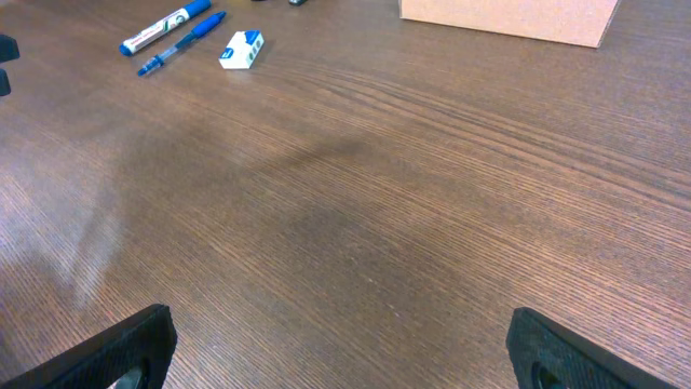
<question>Do I correct left or right to get aligned with the box at pixel (241, 52)?</question>
<answer>left</answer>
<question>How far forward is the box at pixel (241, 52), measured from the fingertips along where the gripper points?</question>
<answer>33.5 centimetres</answer>
